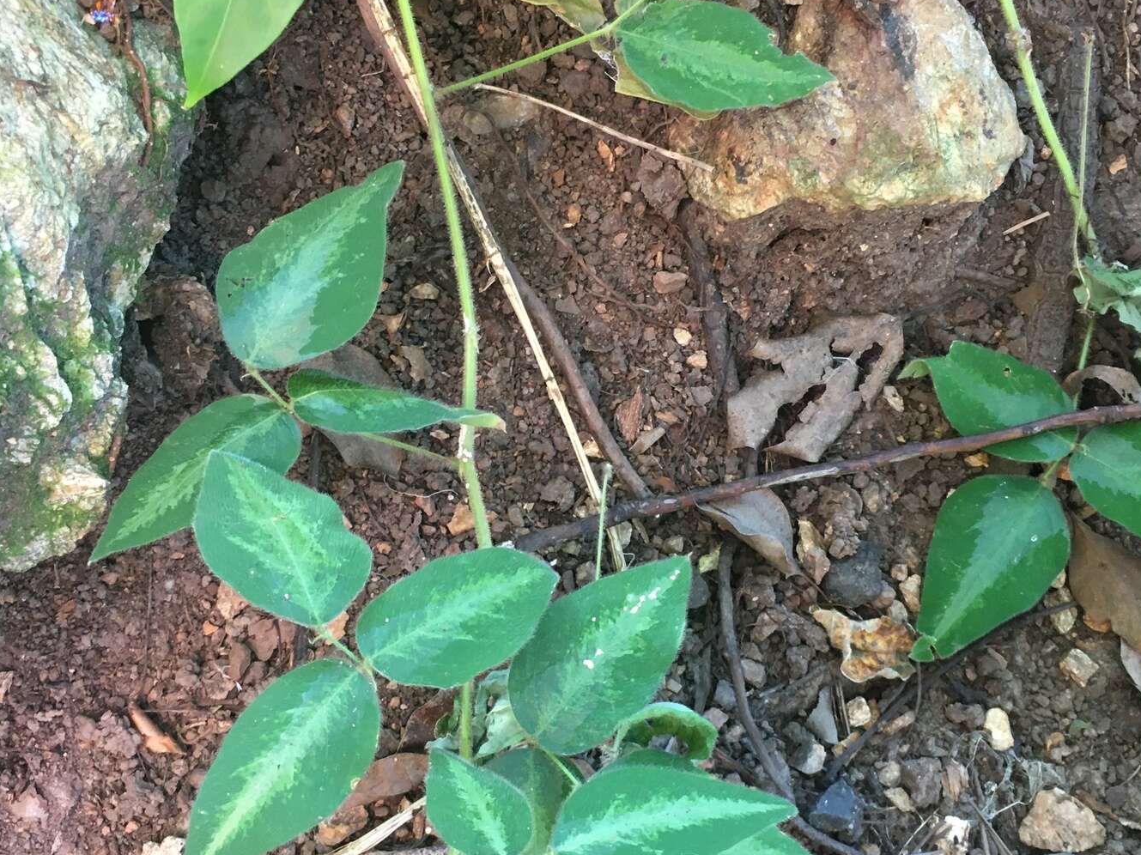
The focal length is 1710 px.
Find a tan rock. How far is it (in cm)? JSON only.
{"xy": [870, 125], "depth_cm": 41.0}
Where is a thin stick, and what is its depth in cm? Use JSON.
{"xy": [462, 179], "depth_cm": 41.9}
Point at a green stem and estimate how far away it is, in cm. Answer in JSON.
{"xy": [446, 201], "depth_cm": 39.3}
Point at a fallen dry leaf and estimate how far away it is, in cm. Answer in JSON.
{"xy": [1116, 591], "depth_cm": 43.0}
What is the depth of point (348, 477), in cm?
40.9
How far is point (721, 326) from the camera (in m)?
0.430
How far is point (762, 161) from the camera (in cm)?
41.3
